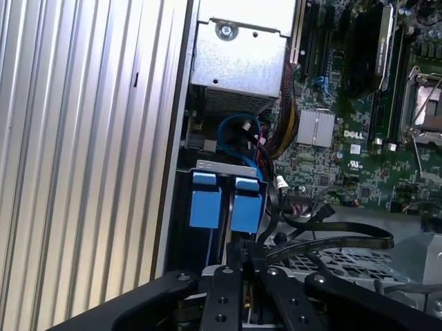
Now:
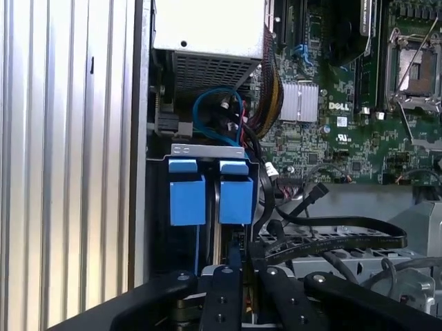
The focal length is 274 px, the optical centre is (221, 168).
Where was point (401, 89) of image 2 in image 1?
[416, 123]
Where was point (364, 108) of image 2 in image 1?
[377, 139]
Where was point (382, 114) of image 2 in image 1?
[394, 145]
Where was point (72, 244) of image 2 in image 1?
[102, 233]
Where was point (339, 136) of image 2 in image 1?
[351, 162]
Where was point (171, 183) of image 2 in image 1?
[193, 192]
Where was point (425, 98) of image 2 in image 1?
[439, 134]
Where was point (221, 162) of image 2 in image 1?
[236, 178]
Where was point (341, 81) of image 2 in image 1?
[358, 111]
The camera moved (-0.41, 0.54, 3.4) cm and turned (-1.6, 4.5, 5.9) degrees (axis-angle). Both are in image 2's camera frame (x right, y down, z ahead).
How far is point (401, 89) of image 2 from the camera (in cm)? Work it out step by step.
Same point in image 1: (416, 123)
Lens distortion: small
Without the rotation = (416, 123) rotated by (1.6, -4.5, -5.9) degrees = (381, 100)
Shift in x = 381 - 401 = -20 px
Pixels from centre = 381 - 221 = 160 px
Depth = (focal length * move right - pixels from centre * move ahead) / shift = (274 * (-0.41) - 160 * 3.4) / (-20) = (-112.34 - 544) / (-20) = -656.34 / (-20) = 32.8 cm
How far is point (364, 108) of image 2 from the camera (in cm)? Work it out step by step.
Same point in image 1: (377, 139)
Lens distortion: small
Without the rotation = (377, 139) rotated by (1.6, -4.5, -5.9) degrees = (346, 118)
Shift in x = 346 - 364 = -18 px
Pixels from centre = 346 - 221 = 125 px
Depth = (focal length * move right - pixels from centre * move ahead) / shift = (274 * (-0.41) - 125 * 3.4) / (-18) = (-112.34 - 425) / (-18) = -537.34 / (-18) = 29.9 cm
